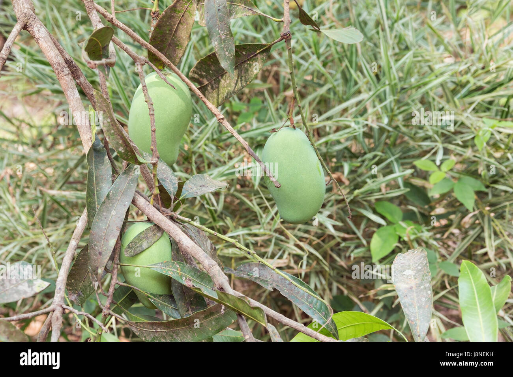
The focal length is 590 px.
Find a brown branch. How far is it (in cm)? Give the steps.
Location: (190, 86)
Endpoints: (84, 0), (279, 184)
Span in the image = sqrt((279 - 84)**2 + (184 - 0)**2) = 268 px
True span ~ 34.1 cm
Distance = focal length * true span / span in the image = 590 * 34.1 / 268 = 75.1 cm
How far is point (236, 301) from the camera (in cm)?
61.9
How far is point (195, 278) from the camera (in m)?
0.700
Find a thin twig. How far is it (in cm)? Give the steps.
Location: (63, 277)
Endpoints: (51, 340), (84, 209)
Span in the image = sqrt((84 - 51)**2 + (340 - 209)**2) = 135 px
True span ~ 14.9 cm
Distance = focal length * true span / span in the image = 590 * 14.9 / 135 = 65.1 cm
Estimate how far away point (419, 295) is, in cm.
71.5
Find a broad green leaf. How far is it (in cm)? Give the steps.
Location: (208, 288)
Endpoints: (150, 264), (266, 320)
Span in the image = sqrt((266 - 150)**2 + (320 - 264)**2) = 129 px
True span ~ 15.1 cm
Distance = focal length * true span / span in the image = 590 * 15.1 / 129 = 69.1 cm
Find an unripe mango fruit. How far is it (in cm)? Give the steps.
Location: (294, 175)
Endpoints: (283, 128), (306, 221)
Span in the image = sqrt((306 - 283)**2 + (221 - 128)**2) = 96 px
True span ~ 12.7 cm
Distance = focal length * true span / span in the image = 590 * 12.7 / 96 = 78.1 cm
